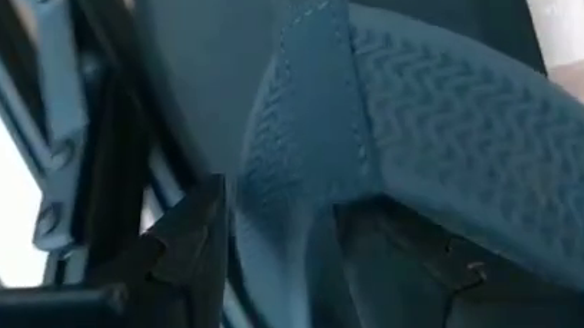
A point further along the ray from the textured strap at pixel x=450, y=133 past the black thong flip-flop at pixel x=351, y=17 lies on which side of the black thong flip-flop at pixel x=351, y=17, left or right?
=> Left.
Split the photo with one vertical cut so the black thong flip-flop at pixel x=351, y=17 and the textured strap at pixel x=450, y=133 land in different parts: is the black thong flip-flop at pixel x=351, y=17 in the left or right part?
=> Left.
